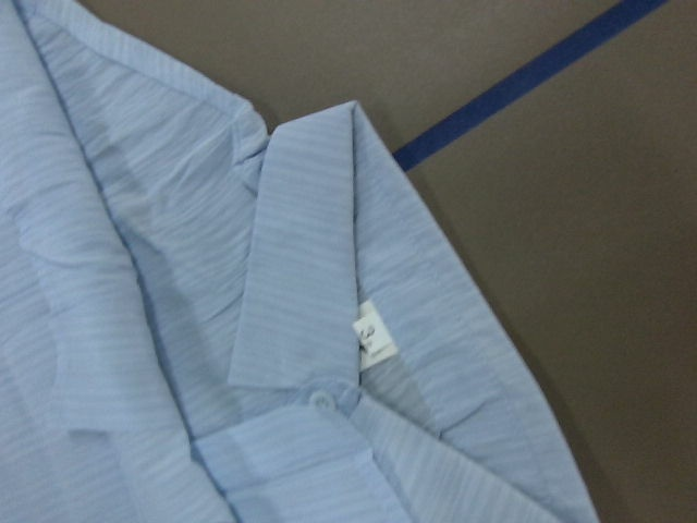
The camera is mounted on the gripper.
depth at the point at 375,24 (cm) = 21.3
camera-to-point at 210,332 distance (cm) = 23.2
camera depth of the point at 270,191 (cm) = 22.1
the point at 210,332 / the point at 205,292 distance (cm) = 1.9
